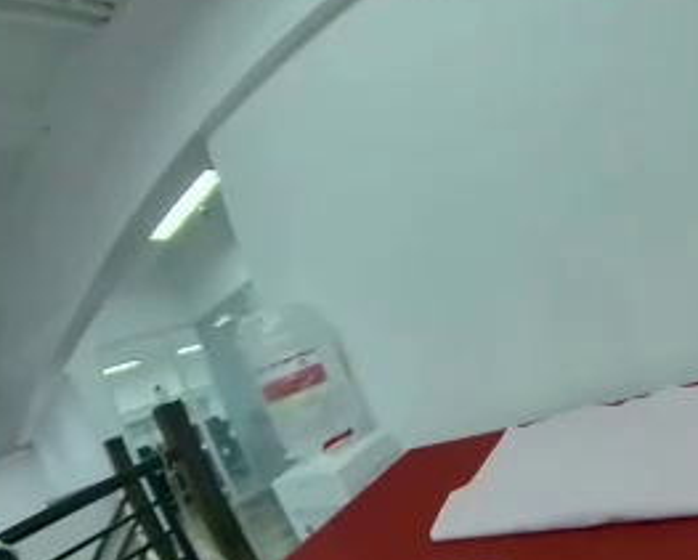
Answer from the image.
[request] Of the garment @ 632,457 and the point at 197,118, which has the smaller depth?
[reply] The garment @ 632,457.
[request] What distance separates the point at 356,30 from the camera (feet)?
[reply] 3.9 feet.
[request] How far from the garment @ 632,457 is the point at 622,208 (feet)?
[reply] 1.8 feet.
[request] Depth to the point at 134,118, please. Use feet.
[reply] 6.2 feet.
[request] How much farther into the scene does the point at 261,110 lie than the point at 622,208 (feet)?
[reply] 2.2 feet.
